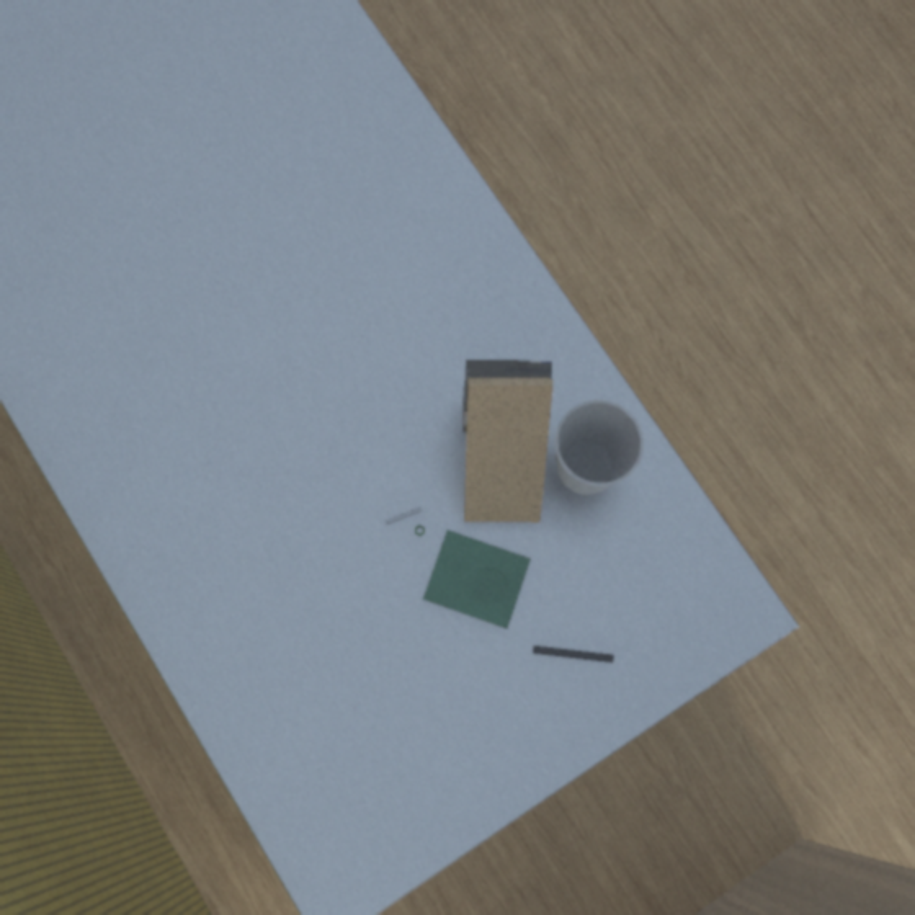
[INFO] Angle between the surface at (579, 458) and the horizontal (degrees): 0
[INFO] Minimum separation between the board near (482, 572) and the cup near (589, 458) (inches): 3.1
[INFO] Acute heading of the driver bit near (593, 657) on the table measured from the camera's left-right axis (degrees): 7
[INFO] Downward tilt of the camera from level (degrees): 77
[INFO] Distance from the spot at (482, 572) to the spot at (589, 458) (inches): 6.2
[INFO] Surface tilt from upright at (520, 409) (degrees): 33
